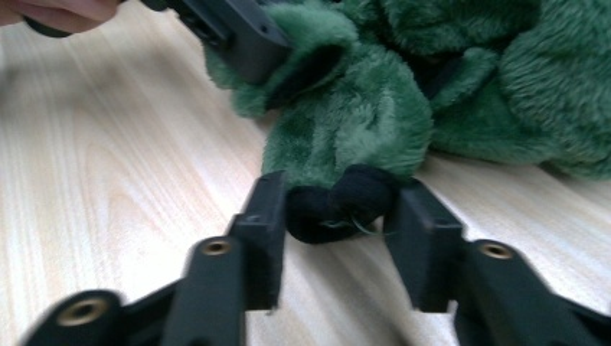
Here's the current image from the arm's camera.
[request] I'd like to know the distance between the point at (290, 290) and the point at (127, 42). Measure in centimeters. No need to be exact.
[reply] Approximately 22 centimeters
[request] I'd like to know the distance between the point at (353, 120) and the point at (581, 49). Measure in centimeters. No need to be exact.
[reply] Approximately 7 centimeters
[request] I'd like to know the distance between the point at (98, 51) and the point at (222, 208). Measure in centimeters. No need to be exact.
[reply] Approximately 18 centimeters
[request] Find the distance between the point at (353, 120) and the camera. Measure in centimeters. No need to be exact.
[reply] Approximately 9 centimeters
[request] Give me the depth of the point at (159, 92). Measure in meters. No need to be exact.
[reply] Approximately 0.19 meters
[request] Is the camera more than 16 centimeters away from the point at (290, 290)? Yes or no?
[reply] No
